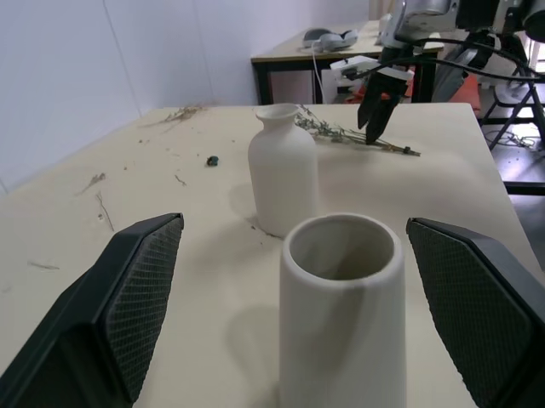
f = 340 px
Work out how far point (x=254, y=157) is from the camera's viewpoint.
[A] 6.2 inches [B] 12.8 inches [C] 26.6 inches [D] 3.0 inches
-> [B]
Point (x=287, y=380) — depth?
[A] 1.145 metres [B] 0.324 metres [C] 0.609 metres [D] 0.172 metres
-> [D]
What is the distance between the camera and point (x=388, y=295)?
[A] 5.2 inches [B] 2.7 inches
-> [A]
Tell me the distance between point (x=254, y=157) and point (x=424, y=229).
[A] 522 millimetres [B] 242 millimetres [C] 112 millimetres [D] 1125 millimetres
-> [B]
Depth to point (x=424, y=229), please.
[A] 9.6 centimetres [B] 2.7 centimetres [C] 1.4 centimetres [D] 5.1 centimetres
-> [A]
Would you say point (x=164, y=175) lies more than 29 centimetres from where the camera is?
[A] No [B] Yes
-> [B]
